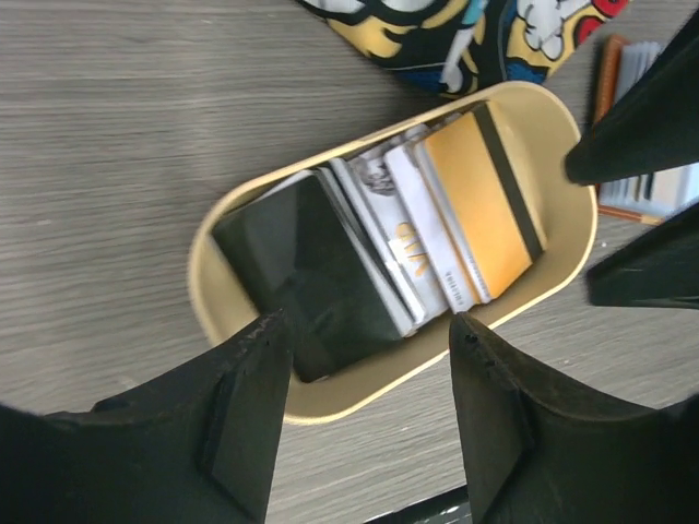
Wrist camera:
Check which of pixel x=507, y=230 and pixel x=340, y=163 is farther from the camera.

pixel x=507, y=230

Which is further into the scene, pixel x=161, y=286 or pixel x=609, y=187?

pixel x=609, y=187

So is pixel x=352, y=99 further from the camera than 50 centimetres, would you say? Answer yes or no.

no

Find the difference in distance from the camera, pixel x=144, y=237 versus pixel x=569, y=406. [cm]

13.2 centimetres

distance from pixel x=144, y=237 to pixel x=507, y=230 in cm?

16.5 centimetres

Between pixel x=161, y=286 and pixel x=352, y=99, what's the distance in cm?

12.1 centimetres

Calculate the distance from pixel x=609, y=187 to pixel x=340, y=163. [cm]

16.9 centimetres

